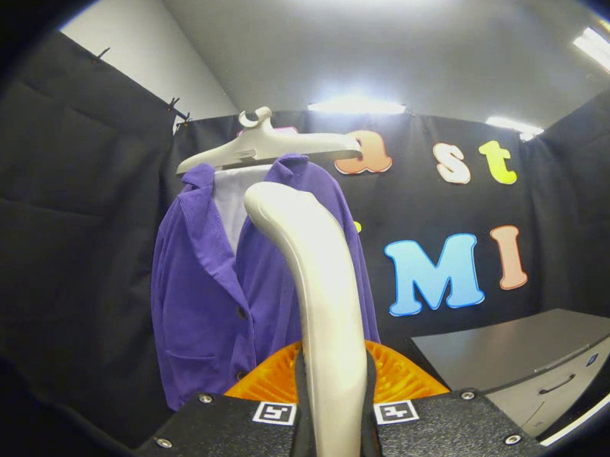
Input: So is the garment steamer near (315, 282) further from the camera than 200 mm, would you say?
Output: nope
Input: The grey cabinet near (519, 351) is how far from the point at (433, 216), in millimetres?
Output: about 629 mm
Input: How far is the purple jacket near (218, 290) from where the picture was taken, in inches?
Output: about 13.7 in
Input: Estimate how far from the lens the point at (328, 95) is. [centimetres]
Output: about 245.9 cm
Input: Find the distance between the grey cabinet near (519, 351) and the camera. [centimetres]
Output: about 30.5 cm
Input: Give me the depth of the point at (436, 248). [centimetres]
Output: about 79.3 cm
